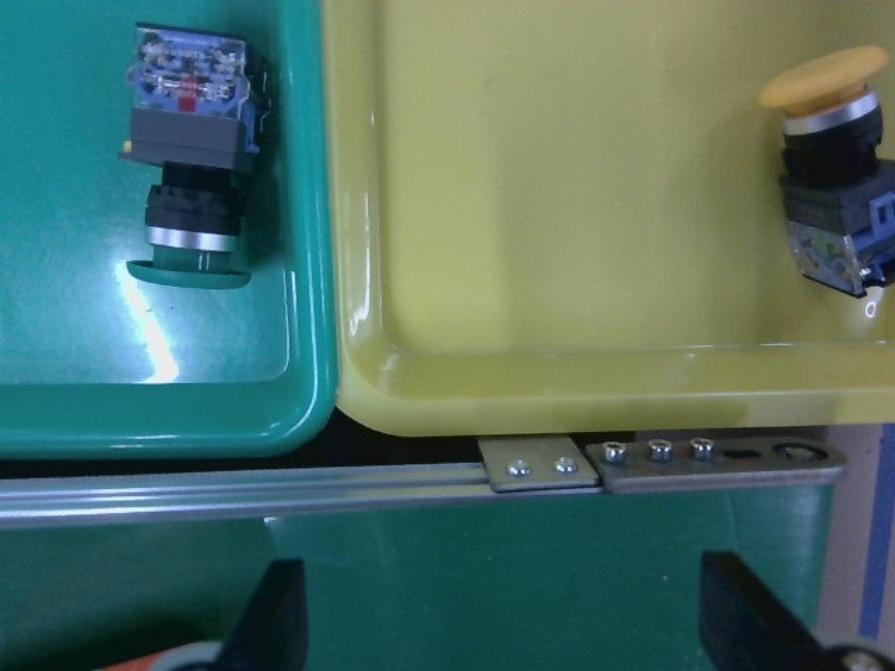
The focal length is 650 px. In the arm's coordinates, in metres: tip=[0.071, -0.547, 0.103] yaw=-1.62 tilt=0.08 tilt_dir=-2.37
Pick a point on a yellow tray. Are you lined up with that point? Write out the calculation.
Yellow tray: at (564, 259)
Where the gripper would land: (482, 506)
Gap right in the image ≈ 0.039 m
Gap up in the image ≈ 0.071 m
Image right, in the arm's axes = (cos(yaw), sin(yaw)) = (cos(-1.62), sin(-1.62)) = (-0.049, -0.999)
Image up, in the arm's axes = (-sin(yaw), cos(yaw)) = (0.999, -0.049)
Move = gap right × image right + gap up × image up = 0.039 × (-0.049, -0.999) + 0.071 × (0.999, -0.049) = (0.069, -0.042) m
Target = tip + move = (0.071, -0.547) + (0.069, -0.042) = (0.140, -0.589) m
Distance to move = √(0.069² + (-0.042)²) = 0.081 m
Lined up (within 0.02 m)? 0.081 ≥ 0.02, so no
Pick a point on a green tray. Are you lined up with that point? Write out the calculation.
Green tray: at (122, 366)
Where the gripper would land: (482, 506)
Gap right in the image ≈ -0.129 m
Gap up in the image ≈ 0.035 m
Image right, in the arm's axes = (cos(yaw), sin(yaw)) = (cos(-1.62), sin(-1.62)) = (-0.049, -0.999)
Image up, in the arm's axes = (-sin(yaw), cos(yaw)) = (0.999, -0.049)
Move = gap right × image right + gap up × image up = -0.129 × (-0.049, -0.999) + 0.035 × (0.999, -0.049) = (0.041, 0.127) m
Target = tip + move = (0.071, -0.547) + (0.041, 0.127) = (0.112, -0.420) m
Distance to move = √(0.041² + 0.127²) = 0.133 m
Lined up (within 0.02 m)? 0.133 ≥ 0.02, so no
